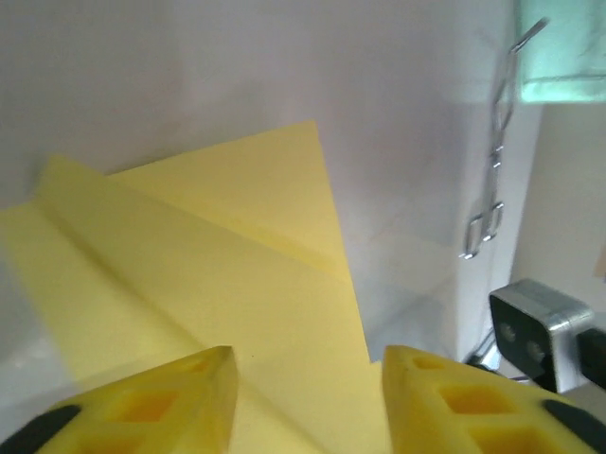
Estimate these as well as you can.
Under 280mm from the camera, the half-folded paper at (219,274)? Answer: yes
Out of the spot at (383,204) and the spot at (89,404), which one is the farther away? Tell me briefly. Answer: The spot at (383,204), I'd say.
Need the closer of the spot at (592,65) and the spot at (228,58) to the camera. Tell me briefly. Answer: Closer: the spot at (228,58)
